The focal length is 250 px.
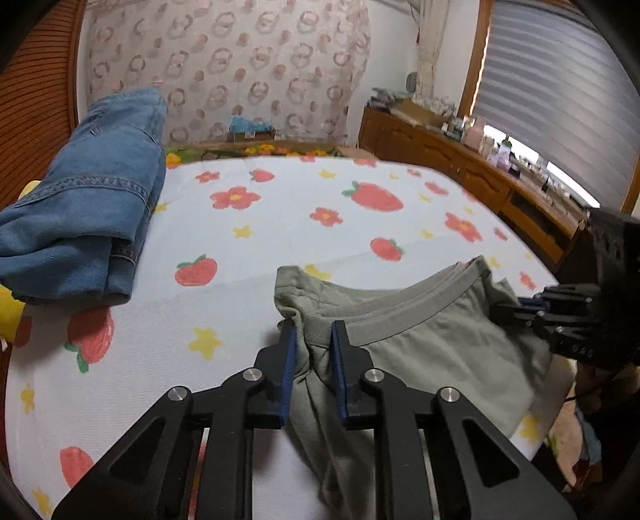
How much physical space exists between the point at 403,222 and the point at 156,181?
27.1 centimetres

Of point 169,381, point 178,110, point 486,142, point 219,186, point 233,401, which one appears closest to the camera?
point 233,401

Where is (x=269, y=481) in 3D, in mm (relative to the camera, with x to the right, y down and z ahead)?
(-20, 97, 81)

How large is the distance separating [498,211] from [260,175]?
130.0 centimetres

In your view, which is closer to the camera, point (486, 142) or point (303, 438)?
point (303, 438)

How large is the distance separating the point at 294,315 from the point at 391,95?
2.08 m

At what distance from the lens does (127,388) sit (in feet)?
0.32

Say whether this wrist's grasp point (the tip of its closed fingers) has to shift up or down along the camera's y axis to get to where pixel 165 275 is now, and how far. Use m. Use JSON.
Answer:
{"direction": "up", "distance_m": 0.031}

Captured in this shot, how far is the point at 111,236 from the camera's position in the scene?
0.12m

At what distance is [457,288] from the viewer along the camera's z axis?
0.16 m

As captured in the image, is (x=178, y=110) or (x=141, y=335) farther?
(x=178, y=110)

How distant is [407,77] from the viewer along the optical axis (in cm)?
161.9

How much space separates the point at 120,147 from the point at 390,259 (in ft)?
0.82

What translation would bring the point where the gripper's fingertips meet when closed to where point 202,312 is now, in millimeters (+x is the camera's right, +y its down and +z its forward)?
(-69, -8, 13)

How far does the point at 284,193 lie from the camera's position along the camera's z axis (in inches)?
10.47

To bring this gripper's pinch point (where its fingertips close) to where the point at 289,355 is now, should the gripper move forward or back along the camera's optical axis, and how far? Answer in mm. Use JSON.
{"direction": "back", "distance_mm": 41}

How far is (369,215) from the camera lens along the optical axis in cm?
26.2

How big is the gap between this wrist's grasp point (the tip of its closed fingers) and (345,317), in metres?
0.02

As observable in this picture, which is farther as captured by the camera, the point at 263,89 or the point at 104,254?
the point at 263,89

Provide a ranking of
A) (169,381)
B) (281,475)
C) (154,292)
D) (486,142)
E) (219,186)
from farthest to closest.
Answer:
(486,142)
(219,186)
(154,292)
(169,381)
(281,475)

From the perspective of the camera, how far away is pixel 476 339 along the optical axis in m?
0.14

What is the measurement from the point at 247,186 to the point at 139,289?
17.1 cm

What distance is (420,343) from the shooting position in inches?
5.32

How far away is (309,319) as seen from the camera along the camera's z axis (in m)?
0.12

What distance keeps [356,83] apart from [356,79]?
0.109 ft

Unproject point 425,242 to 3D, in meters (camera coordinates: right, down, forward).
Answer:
(0.118, -0.029, 0.242)

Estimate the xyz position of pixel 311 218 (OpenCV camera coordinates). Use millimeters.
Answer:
(-1, -50, 238)
